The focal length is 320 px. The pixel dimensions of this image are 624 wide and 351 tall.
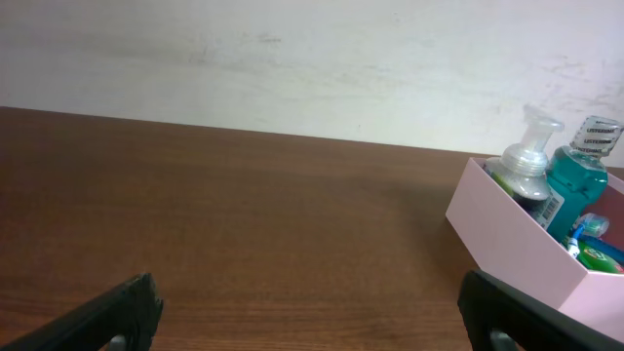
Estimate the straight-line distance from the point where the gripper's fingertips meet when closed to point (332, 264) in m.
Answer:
0.25

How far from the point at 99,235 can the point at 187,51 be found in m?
0.35

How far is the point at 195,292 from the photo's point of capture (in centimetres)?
28.7

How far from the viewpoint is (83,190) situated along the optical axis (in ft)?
1.30

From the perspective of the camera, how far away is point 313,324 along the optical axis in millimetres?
275

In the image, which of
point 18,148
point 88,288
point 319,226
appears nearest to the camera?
point 88,288

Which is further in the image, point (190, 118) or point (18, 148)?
point (190, 118)

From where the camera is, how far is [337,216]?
0.41 m

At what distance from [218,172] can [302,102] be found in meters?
0.22

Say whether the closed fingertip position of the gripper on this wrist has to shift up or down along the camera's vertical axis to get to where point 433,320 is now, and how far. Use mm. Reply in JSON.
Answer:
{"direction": "down", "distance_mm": 100}

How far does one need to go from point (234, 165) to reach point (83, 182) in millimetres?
199

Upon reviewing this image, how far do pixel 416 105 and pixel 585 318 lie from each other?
43.4cm

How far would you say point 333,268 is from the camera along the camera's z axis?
0.33 m

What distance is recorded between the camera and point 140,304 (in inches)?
3.37

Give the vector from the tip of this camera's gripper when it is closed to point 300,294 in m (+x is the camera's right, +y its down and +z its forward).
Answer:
(-0.011, 0.079, 0.204)

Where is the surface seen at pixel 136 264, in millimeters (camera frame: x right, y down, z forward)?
(-172, 86, 306)

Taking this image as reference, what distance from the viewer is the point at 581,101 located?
2.050 feet

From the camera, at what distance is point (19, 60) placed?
0.54 metres

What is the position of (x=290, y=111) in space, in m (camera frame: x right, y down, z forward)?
(-0.044, -0.124, 0.609)

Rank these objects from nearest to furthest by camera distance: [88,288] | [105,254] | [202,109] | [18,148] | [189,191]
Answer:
1. [88,288]
2. [105,254]
3. [189,191]
4. [18,148]
5. [202,109]

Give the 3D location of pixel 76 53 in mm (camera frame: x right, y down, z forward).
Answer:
(-409, -213, 542)

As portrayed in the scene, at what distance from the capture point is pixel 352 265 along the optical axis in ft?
1.12

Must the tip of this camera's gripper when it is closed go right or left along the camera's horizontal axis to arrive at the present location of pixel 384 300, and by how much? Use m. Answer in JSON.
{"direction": "right", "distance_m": 0.070}

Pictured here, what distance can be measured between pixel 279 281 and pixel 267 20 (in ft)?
1.40

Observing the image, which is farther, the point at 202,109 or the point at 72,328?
the point at 202,109

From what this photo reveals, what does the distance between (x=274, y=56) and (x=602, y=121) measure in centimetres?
46.0

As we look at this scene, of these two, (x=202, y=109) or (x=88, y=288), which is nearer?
(x=88, y=288)
